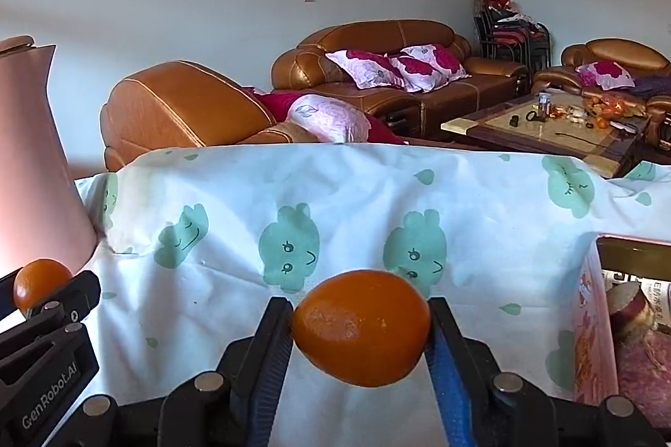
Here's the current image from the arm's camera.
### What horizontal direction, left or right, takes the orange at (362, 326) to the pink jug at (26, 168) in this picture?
left

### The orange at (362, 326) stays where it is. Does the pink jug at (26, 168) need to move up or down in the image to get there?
down

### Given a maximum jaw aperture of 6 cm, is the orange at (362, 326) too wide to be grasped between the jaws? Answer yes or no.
no

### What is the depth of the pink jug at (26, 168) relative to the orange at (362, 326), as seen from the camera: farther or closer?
farther

